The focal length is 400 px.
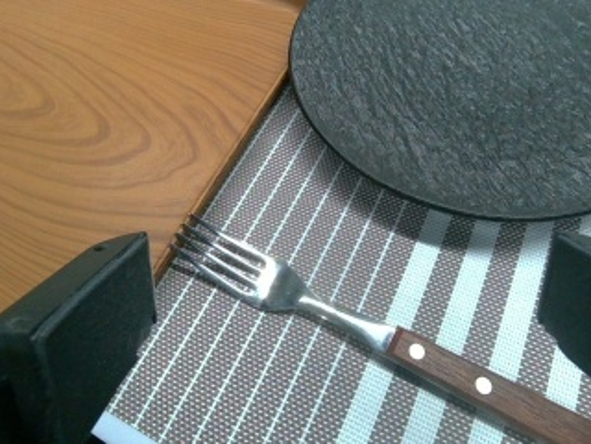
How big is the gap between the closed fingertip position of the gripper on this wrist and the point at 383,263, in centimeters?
8.0

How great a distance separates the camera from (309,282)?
0.607 feet

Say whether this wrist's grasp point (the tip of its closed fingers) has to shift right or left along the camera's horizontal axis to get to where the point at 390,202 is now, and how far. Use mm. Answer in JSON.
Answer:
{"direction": "right", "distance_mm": 36}

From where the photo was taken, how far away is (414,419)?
0.157m

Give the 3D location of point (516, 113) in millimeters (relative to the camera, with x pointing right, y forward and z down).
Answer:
(116, 207, -57)

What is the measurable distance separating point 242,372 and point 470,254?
0.380ft

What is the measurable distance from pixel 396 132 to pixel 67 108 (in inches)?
7.57

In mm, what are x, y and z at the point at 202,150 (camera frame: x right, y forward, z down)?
(-51, 220, -39)

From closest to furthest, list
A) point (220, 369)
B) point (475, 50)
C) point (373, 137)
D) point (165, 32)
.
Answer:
point (220, 369)
point (373, 137)
point (475, 50)
point (165, 32)

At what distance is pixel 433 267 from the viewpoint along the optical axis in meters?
0.184

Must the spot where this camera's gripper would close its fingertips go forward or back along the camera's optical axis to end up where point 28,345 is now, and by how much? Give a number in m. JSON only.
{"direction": "back", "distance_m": 0.056}

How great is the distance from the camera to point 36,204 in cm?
21.2

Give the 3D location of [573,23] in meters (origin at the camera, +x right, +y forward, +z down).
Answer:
(0.163, 0.228, -0.116)

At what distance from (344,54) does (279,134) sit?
0.058 m

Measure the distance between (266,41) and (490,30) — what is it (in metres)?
0.136

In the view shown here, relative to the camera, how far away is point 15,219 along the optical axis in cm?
20.9

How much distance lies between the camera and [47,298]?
64 millimetres

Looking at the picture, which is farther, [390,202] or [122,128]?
[122,128]

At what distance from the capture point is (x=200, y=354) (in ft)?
0.573

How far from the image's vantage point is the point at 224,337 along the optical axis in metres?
0.177

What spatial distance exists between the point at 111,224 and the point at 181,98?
86 millimetres

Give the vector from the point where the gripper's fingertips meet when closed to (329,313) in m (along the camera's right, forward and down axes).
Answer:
(0.003, 0.064, 0.032)

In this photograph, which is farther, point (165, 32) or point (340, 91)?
point (165, 32)

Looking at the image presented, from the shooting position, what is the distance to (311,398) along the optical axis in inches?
6.43

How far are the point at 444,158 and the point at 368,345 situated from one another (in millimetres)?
97

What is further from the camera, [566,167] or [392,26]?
[392,26]

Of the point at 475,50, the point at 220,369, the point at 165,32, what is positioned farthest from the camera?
the point at 165,32
